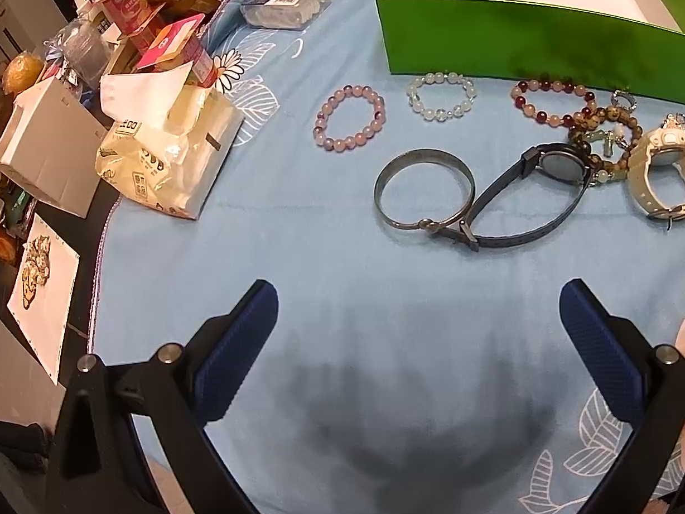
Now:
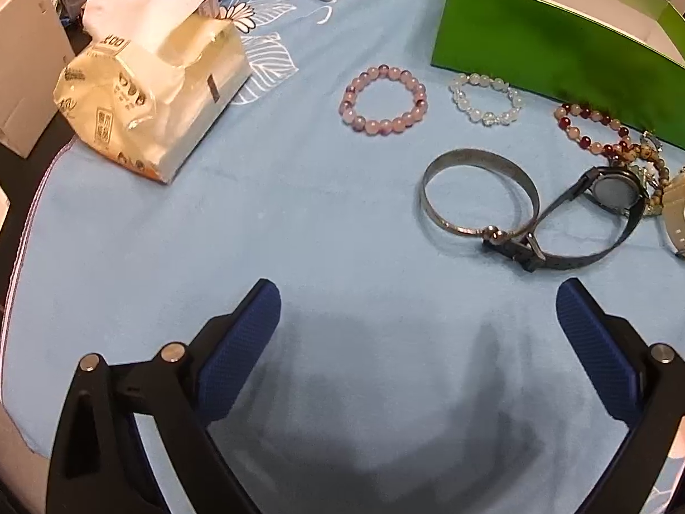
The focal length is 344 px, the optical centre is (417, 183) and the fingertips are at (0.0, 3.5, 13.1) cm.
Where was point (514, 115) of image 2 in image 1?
[466, 106]
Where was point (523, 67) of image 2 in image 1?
[479, 56]
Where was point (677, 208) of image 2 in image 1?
[639, 171]
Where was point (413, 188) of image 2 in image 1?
[373, 193]
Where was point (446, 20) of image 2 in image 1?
[387, 36]
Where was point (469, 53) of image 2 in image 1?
[422, 57]
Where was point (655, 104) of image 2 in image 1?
[630, 61]
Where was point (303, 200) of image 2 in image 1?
[291, 218]
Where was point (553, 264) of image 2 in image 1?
[492, 244]
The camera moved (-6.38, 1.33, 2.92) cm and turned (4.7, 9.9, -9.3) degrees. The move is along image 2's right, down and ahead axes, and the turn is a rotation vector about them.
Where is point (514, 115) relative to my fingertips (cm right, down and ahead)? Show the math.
Same point in image 1: (466, 106)
Lens distortion: small
Corrected for the turn = (466, 106) rotated by (-4.7, -9.9, 9.3) degrees = (415, 140)
Parallax in x = 415 - 514 = -99 px
Pixels from centre = 415 - 417 = -2 px
Depth = (focal length * move right - pixels from centre * move ahead) / parallax = (344 * (-6.38) - (-2) * 2.92) / (-99) = (-2194.72 - (-5.84)) / (-99) = -2188.88 / (-99) = 22.1 cm
Right of the camera ≈ 6.4 cm
Down from the camera ≈ -4.6 cm
Offset = (right, down, depth) - fingertips = (6.4, -4.6, 22.1) - (0.0, 3.5, 13.1) = (6.4, -8.1, 9.0) cm
Between the fingers? no
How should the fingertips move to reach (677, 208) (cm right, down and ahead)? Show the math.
Same point in image 1: (639, 171)
Lens distortion: too large to triangulate
Estimated depth ≈ 17.6 cm
Right of the camera ≈ 16.9 cm
Down from the camera ≈ 1.6 cm
Offset = (right, down, depth) - fingertips = (16.9, 1.6, 17.6) - (0.0, 3.5, 13.1) = (16.9, -1.9, 4.5) cm
Between the fingers? no
